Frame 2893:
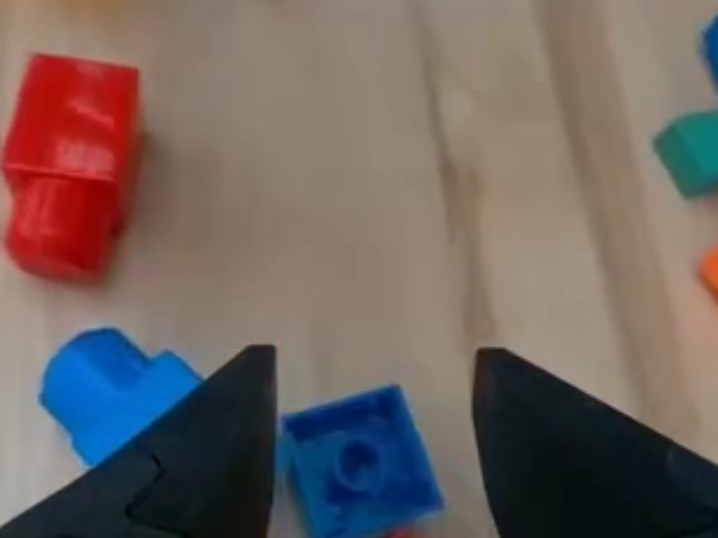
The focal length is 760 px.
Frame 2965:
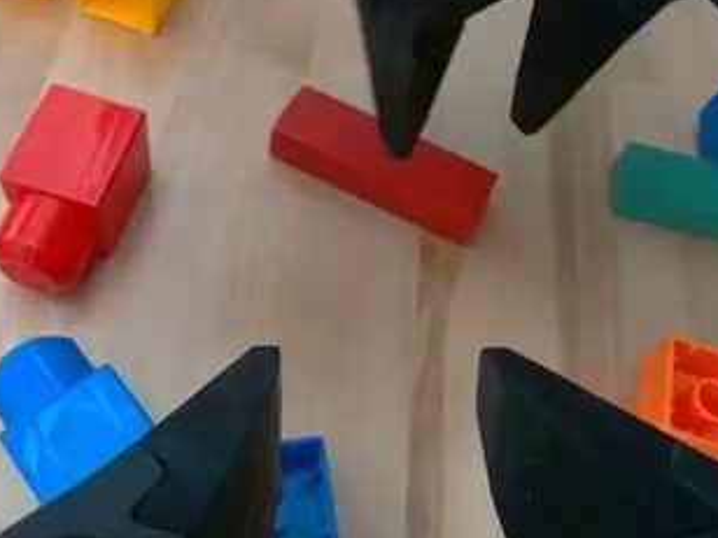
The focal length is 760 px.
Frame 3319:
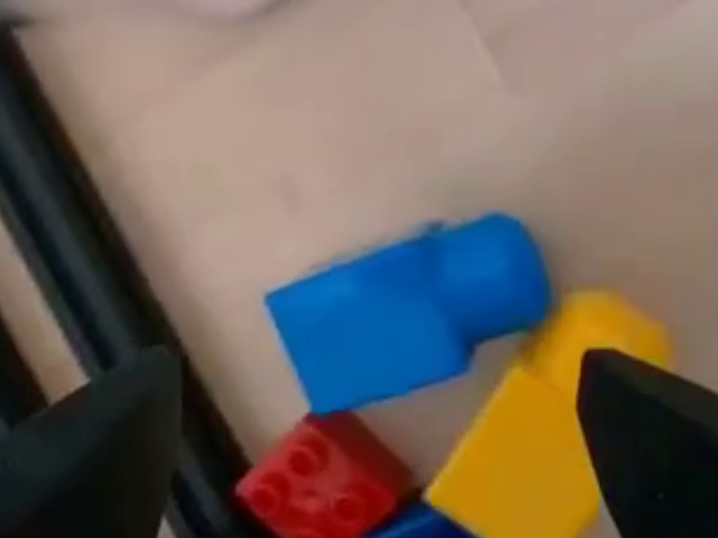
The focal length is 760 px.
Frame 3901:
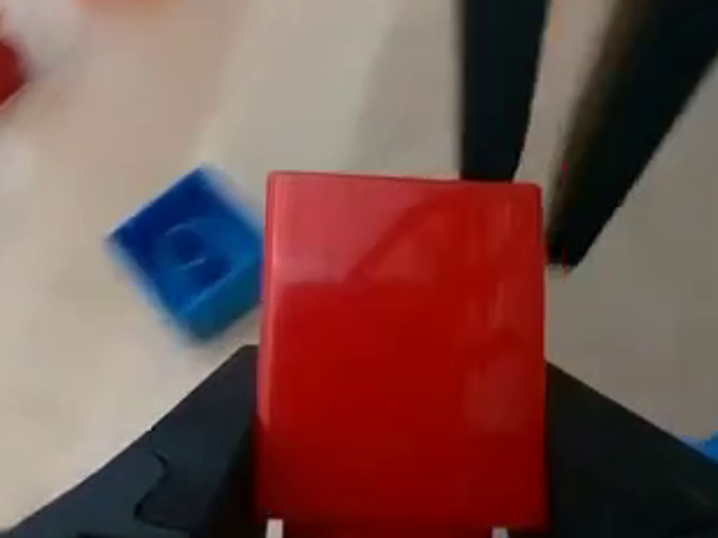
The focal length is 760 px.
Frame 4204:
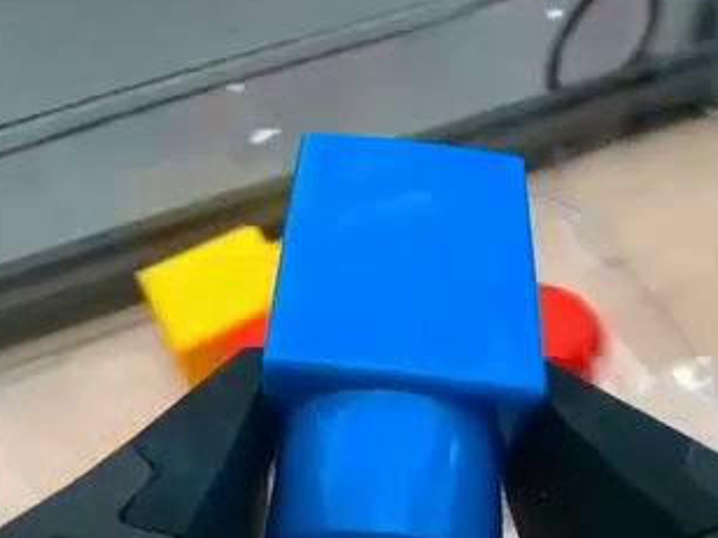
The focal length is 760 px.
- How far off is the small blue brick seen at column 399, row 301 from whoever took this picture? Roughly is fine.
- Depth: 9 centimetres.
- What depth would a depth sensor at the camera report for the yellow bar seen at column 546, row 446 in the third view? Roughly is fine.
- Approximately 16 centimetres.
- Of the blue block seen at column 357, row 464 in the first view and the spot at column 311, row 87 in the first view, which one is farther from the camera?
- Farther: the spot at column 311, row 87 in the first view
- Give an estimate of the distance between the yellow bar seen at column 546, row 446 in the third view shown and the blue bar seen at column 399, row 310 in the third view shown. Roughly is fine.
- Somewhere around 4 centimetres.
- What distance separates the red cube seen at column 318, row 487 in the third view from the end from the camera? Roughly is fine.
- 19 centimetres, roughly.
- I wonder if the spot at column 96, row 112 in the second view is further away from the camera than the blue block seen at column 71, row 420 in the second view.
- Yes.
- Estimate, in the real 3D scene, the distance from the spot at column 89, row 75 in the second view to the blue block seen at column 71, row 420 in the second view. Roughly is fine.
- Around 14 centimetres, point to point.
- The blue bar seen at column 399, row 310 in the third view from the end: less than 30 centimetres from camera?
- Yes.
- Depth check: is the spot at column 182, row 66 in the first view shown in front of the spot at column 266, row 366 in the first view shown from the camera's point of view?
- No.
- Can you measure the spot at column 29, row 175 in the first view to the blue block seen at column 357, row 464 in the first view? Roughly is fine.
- Around 11 centimetres.
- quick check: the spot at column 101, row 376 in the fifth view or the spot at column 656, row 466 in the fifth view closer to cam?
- The closer one is the spot at column 656, row 466 in the fifth view.
